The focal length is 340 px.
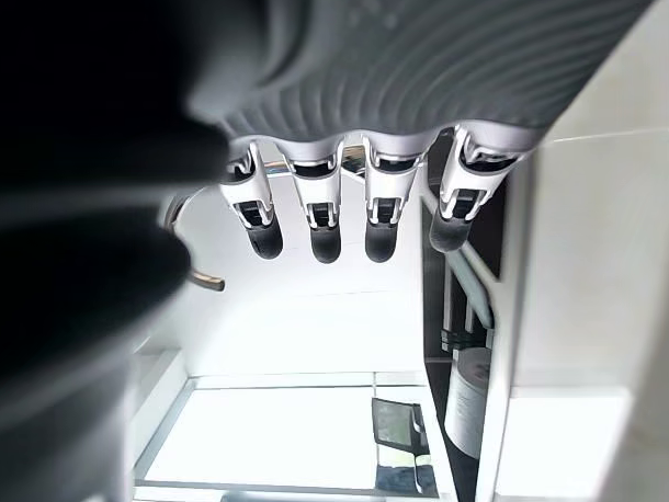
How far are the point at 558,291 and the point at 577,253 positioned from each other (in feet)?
0.08

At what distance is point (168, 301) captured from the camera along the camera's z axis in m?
0.07

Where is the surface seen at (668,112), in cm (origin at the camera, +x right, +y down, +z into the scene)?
(13.8, -5.7, 15.1)

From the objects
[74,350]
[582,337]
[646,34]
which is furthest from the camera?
[582,337]

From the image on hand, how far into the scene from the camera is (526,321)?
0.21 meters

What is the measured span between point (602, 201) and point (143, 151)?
0.20 meters

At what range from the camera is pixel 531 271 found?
19.7 centimetres

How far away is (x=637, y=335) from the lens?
8.32 inches

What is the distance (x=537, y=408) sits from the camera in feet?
0.82

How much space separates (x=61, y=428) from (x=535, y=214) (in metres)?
0.20

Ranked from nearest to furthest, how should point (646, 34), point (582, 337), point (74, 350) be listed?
point (74, 350)
point (646, 34)
point (582, 337)

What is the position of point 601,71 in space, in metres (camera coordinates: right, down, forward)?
(0.108, -0.073, 0.149)

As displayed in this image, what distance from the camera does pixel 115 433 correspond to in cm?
6.9

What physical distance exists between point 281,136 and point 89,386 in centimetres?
5.8

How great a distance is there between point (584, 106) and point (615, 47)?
11.6 cm

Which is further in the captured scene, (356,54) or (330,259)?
(330,259)

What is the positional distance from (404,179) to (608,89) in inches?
3.94

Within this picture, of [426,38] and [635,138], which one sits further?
[635,138]

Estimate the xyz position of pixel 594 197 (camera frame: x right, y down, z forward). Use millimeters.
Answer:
(124, -25, 174)

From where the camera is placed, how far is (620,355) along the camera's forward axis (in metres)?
0.22

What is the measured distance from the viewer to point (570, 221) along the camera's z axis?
7.13 inches

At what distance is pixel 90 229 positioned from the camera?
5.1cm

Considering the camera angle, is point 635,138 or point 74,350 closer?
point 74,350
